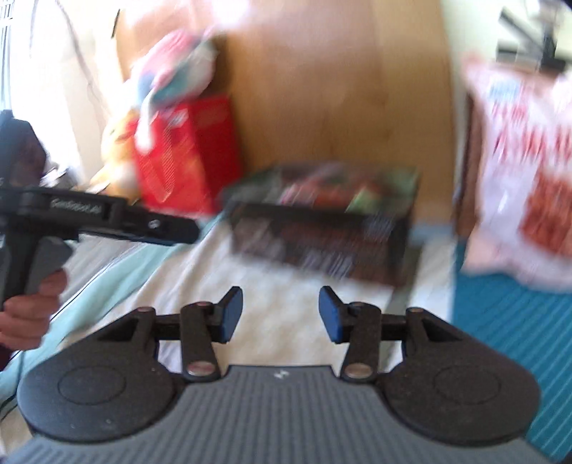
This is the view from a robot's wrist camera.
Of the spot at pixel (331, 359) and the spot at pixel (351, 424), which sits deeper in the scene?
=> spot at pixel (331, 359)
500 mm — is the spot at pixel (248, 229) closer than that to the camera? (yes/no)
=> yes
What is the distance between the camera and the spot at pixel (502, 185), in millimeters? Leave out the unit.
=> 196
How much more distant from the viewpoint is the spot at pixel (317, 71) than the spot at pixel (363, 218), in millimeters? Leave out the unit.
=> 112
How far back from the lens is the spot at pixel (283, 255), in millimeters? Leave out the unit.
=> 291
